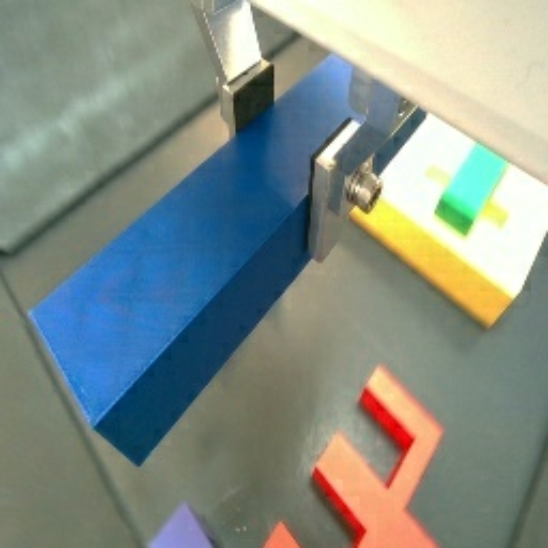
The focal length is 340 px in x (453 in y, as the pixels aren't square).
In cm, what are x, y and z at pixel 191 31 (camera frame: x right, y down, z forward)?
(-12.1, -28.8, 52.5)

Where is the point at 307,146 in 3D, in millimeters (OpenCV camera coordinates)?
(15, -37, 128)

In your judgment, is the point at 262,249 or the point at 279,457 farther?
the point at 279,457

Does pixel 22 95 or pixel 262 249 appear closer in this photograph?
pixel 262 249

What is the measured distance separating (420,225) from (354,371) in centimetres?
13.9

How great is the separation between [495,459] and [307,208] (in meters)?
0.31

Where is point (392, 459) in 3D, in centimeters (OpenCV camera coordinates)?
(11.6, 12.9, 30.8)

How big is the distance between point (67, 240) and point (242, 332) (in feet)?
1.30

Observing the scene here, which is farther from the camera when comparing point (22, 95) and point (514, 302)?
point (22, 95)

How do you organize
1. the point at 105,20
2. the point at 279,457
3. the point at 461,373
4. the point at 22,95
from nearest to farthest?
the point at 279,457 < the point at 461,373 < the point at 22,95 < the point at 105,20

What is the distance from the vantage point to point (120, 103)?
1.556ft

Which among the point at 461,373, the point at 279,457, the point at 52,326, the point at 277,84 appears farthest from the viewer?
the point at 277,84

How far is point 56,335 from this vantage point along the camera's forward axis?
0.09 meters

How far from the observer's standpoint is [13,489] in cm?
28.4

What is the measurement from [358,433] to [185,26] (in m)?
0.50

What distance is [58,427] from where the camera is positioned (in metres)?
0.31

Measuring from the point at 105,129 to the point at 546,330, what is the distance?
577 millimetres

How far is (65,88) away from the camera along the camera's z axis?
43.7cm

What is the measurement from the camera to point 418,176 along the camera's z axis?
1.290 feet

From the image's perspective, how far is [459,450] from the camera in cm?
31.0

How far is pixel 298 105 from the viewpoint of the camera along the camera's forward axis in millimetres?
141

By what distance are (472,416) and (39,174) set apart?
1.783 feet

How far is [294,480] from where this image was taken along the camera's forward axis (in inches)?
11.87
